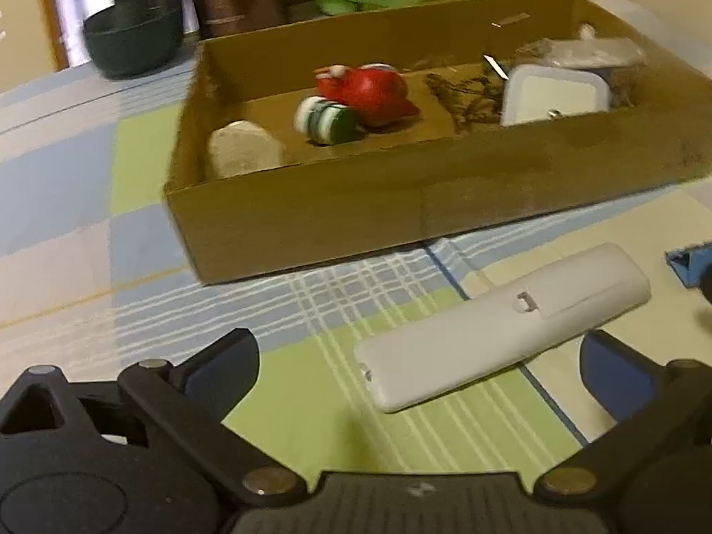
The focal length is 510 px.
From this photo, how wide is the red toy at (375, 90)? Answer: 59 mm
